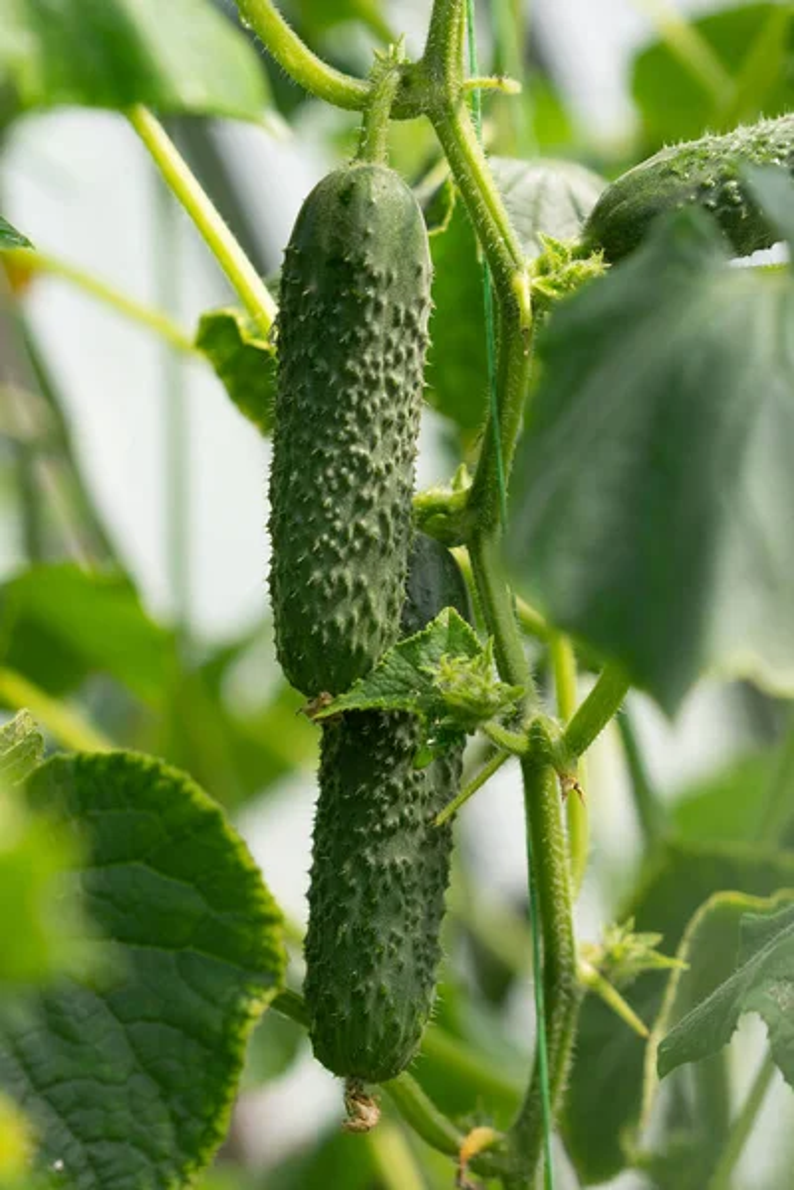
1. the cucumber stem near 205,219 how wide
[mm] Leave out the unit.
6
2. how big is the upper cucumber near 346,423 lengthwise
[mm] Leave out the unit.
107
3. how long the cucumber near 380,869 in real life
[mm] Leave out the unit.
113
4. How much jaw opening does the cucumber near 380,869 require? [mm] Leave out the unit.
27
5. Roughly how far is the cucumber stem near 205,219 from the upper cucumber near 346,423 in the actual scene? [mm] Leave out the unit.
124
